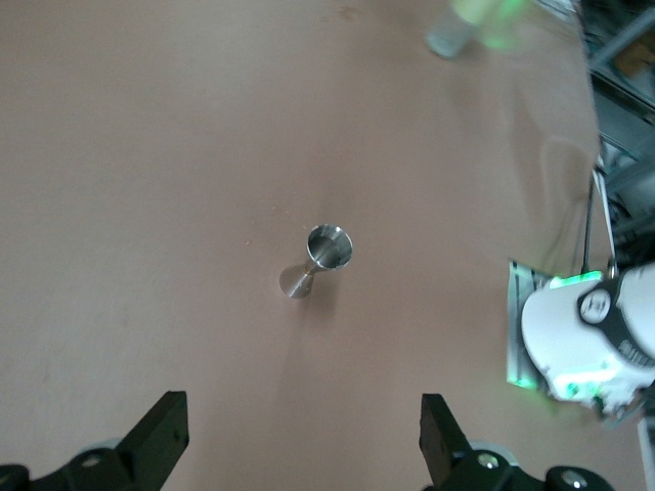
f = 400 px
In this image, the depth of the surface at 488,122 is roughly 76.2 cm.
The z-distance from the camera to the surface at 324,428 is 43.4 cm.
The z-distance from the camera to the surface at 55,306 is 37.7 cm.
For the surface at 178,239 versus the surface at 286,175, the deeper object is the surface at 286,175.
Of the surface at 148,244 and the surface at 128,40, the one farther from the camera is the surface at 128,40.
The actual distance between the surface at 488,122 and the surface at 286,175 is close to 45.4 cm.
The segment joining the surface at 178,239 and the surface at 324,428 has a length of 26.6 cm.
